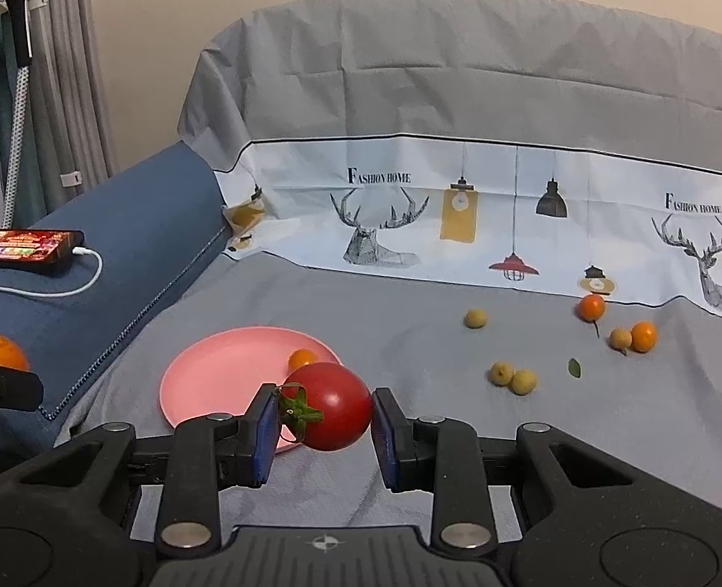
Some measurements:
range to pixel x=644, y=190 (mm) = 751
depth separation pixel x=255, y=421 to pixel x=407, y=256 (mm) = 674
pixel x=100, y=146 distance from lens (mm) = 1079
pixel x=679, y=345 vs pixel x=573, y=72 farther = pixel x=573, y=72
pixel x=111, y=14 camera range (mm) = 951
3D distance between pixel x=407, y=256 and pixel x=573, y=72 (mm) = 458
